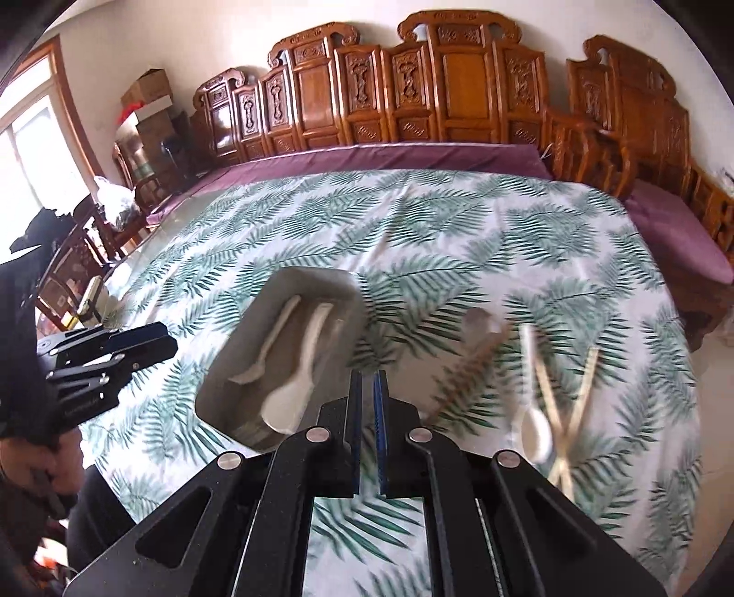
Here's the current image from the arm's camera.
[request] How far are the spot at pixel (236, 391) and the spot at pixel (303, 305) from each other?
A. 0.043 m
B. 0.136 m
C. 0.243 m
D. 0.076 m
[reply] B
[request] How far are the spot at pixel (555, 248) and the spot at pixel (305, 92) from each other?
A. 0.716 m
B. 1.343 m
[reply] B
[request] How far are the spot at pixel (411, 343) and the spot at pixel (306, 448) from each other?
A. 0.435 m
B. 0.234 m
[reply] B
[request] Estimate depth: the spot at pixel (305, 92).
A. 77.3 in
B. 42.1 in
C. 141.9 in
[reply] B
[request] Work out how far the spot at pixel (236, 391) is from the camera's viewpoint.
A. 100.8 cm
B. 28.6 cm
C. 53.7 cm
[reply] B
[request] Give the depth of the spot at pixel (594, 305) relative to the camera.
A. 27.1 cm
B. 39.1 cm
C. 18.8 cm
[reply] A
